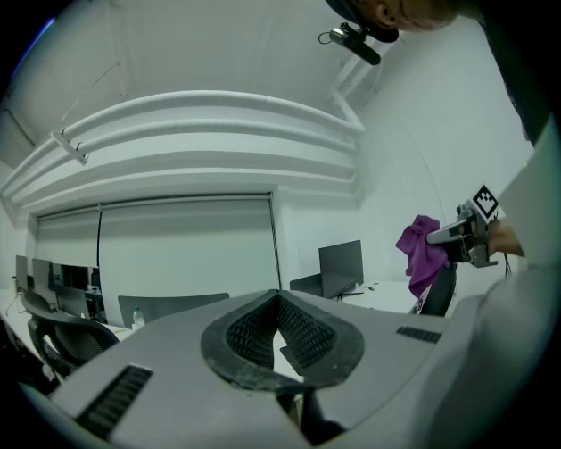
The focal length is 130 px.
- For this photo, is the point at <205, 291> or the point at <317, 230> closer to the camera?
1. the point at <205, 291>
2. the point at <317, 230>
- 1. the point at <205, 291>
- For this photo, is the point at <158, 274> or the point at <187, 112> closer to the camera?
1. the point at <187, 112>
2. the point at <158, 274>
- 2. the point at <158, 274>
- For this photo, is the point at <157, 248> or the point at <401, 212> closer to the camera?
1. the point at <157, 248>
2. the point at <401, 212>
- 1. the point at <157, 248>
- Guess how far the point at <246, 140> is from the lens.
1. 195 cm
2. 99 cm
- 2. 99 cm
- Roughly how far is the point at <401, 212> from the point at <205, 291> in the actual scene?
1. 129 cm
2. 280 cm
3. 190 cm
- 3. 190 cm
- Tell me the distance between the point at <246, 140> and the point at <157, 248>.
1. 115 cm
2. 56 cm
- 1. 115 cm
